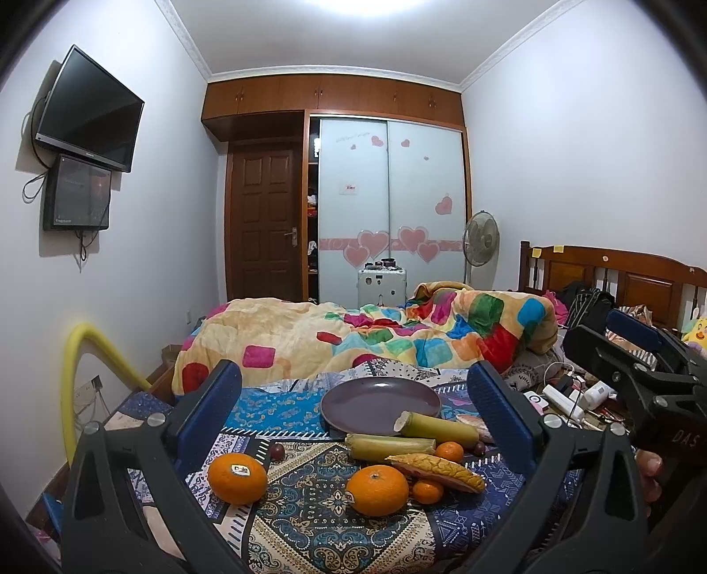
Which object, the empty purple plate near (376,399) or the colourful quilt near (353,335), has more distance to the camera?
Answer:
the colourful quilt
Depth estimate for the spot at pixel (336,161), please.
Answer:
218.1 centimeters
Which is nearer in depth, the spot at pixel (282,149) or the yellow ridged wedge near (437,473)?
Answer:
the yellow ridged wedge near (437,473)
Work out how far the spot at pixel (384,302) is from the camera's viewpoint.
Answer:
198.1 centimeters
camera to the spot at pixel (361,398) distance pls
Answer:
45.0 centimeters
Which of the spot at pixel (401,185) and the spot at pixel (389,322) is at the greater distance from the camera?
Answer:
the spot at pixel (401,185)
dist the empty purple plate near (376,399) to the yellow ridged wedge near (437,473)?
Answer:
23.7 centimeters
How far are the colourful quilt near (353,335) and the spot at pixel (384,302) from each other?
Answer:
118.3 centimeters
